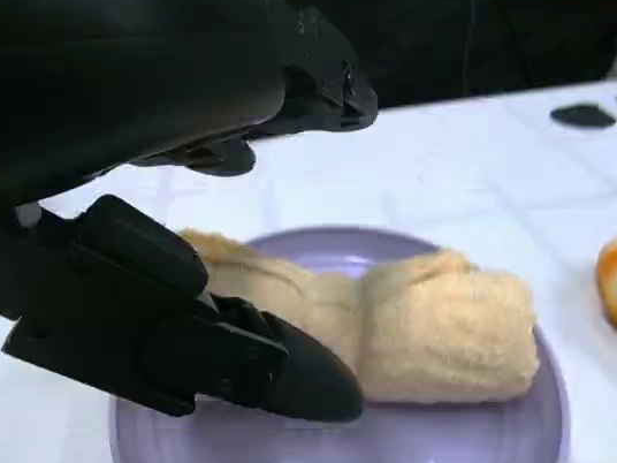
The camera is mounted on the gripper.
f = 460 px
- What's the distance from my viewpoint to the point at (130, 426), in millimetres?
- Roughly 188 mm
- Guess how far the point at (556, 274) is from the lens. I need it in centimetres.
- Roughly 27.4 cm
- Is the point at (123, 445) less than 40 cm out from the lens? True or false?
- True
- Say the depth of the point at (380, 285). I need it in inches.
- Roughly 7.5 in
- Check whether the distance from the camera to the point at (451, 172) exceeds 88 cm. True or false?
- False
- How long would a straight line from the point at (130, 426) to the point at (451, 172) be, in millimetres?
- Roughly 305 mm
